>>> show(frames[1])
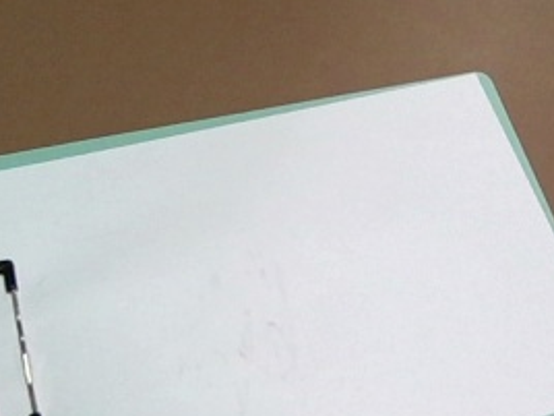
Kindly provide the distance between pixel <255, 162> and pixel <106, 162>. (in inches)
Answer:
3.1
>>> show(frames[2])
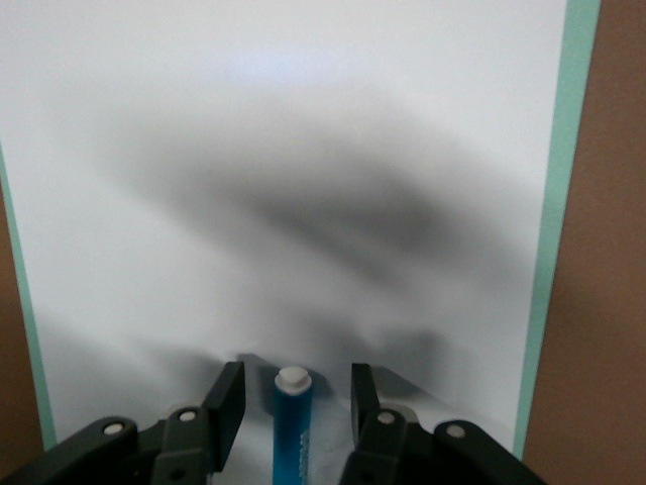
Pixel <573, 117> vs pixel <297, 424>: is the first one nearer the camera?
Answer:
Yes
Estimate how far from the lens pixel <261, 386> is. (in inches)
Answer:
6.7
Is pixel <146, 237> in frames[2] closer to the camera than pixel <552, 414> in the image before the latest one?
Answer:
Yes
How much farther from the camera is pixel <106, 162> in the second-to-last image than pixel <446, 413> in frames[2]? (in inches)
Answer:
11.2
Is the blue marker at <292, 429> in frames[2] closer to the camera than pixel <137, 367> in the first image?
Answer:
Yes
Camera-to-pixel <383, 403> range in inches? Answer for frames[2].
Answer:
6.4
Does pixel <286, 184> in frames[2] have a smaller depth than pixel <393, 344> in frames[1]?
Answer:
Yes
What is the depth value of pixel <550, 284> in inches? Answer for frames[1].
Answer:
16.5
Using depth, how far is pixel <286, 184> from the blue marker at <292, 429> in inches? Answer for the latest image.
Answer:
3.9
